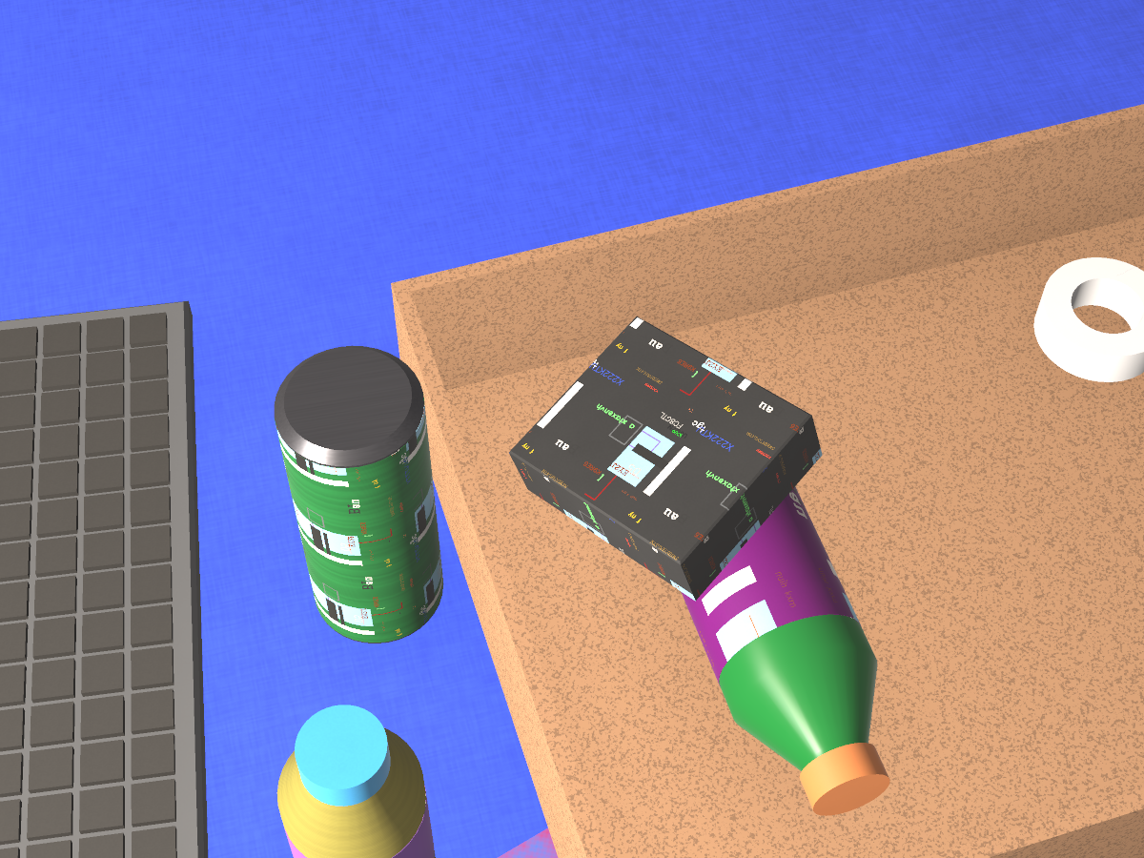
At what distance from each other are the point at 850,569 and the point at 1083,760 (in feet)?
0.388

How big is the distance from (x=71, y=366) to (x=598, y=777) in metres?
0.297

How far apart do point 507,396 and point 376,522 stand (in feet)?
0.511

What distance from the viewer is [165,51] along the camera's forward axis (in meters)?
0.926

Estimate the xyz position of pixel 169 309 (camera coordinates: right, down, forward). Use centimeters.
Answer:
(-18.2, -5.4, 80.8)

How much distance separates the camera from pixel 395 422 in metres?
0.624

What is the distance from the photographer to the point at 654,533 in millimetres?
654

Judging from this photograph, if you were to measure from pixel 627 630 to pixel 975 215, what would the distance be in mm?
256

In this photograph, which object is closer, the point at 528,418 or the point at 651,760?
the point at 651,760

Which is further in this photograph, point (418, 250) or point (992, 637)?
point (418, 250)

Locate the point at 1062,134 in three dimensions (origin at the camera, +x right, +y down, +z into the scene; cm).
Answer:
(21.5, -12.9, 78.6)

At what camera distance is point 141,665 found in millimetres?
700

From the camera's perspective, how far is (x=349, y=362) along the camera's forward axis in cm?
63.9

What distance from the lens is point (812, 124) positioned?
89.7 cm

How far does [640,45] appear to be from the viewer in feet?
3.053

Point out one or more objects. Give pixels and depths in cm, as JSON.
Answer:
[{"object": "bottle", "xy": [354, 790], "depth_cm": 57.4}]

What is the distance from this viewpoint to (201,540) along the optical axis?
0.753m

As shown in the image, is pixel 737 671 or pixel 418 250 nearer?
pixel 737 671
